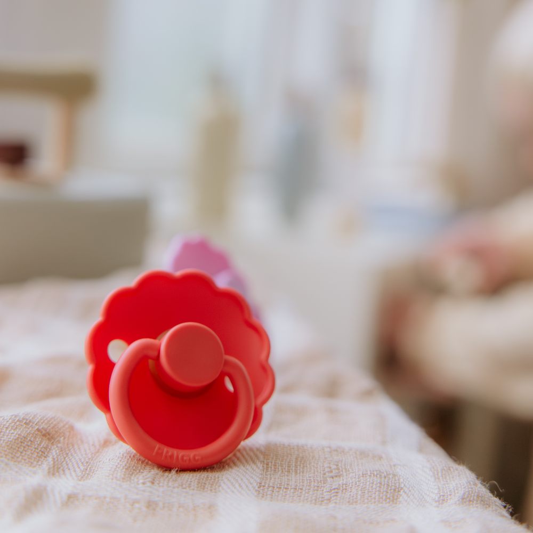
Would point 299,429 be farther from the viewpoint than the red pacifier?
=> yes
Would point 91,305 be farther from the viewpoint than the pacifier knob button?
=> yes
i need the depth for the scalloped flower-shaped shield near 168,313
Answer in m. Roughly is fine.
=> 0.25
What's the length of the vector from point 91,305 to the red pacifier near 180,369? Answer in m. Roughly is fine.
=> 0.13
Check whether the distance from the camera to the pacifier ring handle exceeds 0.2m.
=> yes
What is the true 3D distance from point 209,441 to the pacifier ring handle near 163,449? Answer in m. Roughly is fine.
=> 0.01
How far is point 209,441 from me, looking through this camera? Answer in m. Roughly is fine.
=> 0.25
